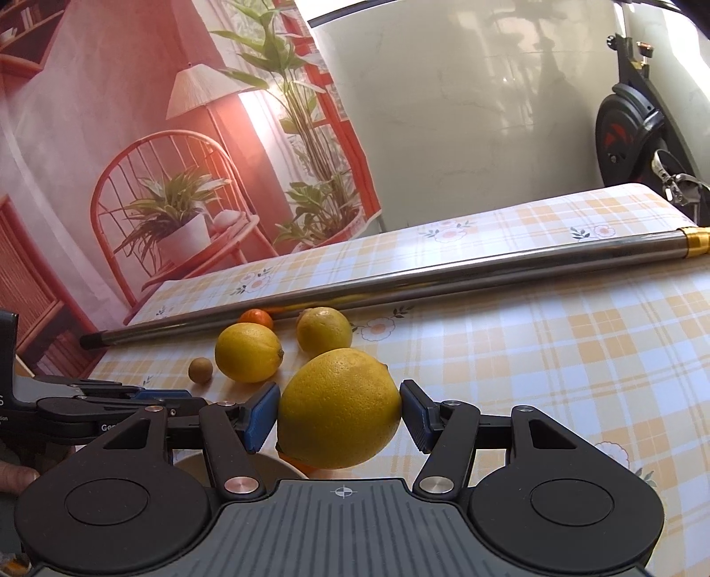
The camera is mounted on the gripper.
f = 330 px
1. Consider the long steel tube. Is the large yellow lemon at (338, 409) to its right or its left in the image?
left
2. Can you confirm whether the large yellow lemon is narrower than 5.9 cm? Reply YES or NO.
YES.
3. I need the image direction: is the large yellow lemon up or down from the long steel tube in this shot?
down
4. Is the large yellow lemon supposed to come closer to the camera or go farther from the camera to get to the long steel tube?
farther
